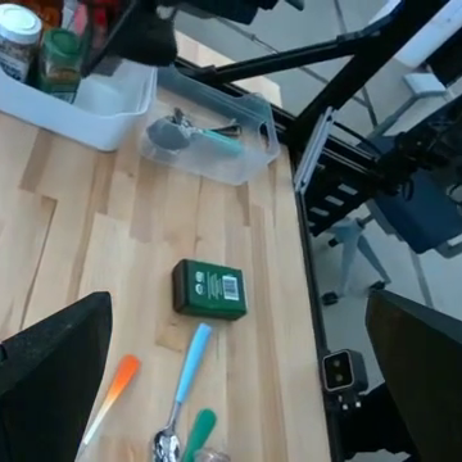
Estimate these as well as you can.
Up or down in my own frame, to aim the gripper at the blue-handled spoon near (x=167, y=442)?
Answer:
Down.
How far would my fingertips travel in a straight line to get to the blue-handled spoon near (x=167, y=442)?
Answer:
Around 33.0 cm.
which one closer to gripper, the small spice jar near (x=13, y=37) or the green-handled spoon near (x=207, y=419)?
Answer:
The green-handled spoon.
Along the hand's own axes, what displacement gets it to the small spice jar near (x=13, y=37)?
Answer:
Left 20.1 cm; up 10.0 cm; forward 35.6 cm.
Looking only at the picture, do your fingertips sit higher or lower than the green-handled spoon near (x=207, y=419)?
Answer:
Higher.
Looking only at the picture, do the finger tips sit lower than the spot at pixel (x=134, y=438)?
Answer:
No.
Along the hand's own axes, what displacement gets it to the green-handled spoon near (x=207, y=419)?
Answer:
Left 0.8 cm; down 26.5 cm; forward 23.7 cm.
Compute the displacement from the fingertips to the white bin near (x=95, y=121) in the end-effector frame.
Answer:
Left 13.6 cm; up 1.6 cm; forward 39.4 cm.
